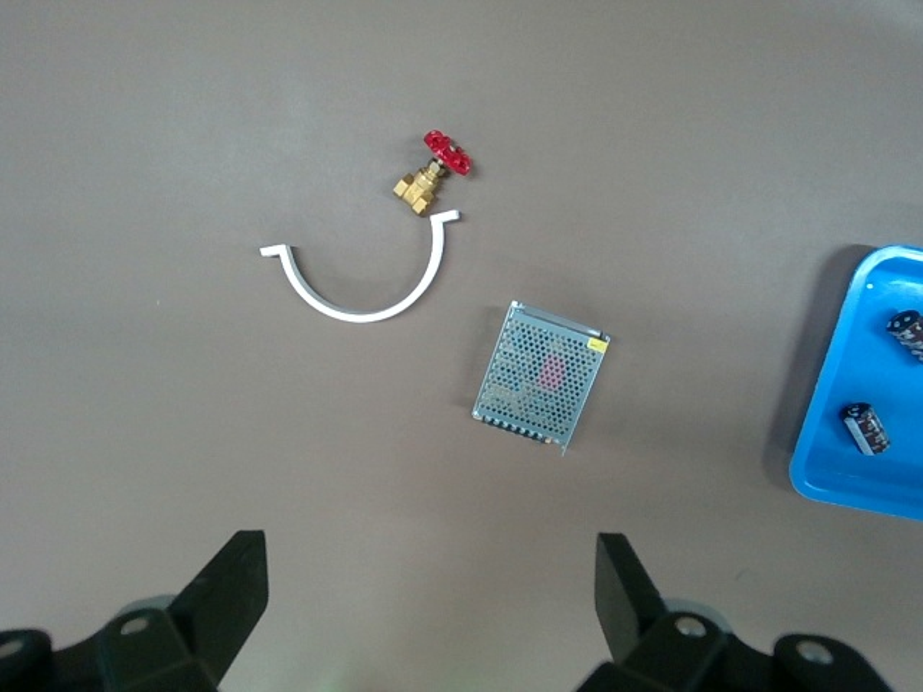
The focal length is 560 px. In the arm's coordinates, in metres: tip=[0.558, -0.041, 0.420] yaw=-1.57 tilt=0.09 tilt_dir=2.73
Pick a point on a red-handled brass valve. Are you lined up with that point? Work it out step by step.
Red-handled brass valve: at (414, 188)
Spot straight below the gripper: (470, 343)
Offset right in the image ≈ -0.050 m
Offset up in the image ≈ 0.155 m
Image right, in the arm's axes = (cos(yaw), sin(yaw)) = (cos(-1.57), sin(-1.57)) = (0.001, -1.000)
Image up, in the arm's axes = (-sin(yaw), cos(yaw)) = (1.000, 0.001)
Move = offset right * image right + offset up * image up = -0.050 * (0.001, -1.000) + 0.155 * (1.000, 0.001) = (0.155, 0.050) m
Target = tip + move = (0.558, -0.041) + (0.155, 0.050) = (0.713, 0.009) m
Distance to move = sqrt(0.155^2 + 0.050^2) = 0.163 m
Lined up (within 0.02 m)? 0.163 >= 0.02, so no
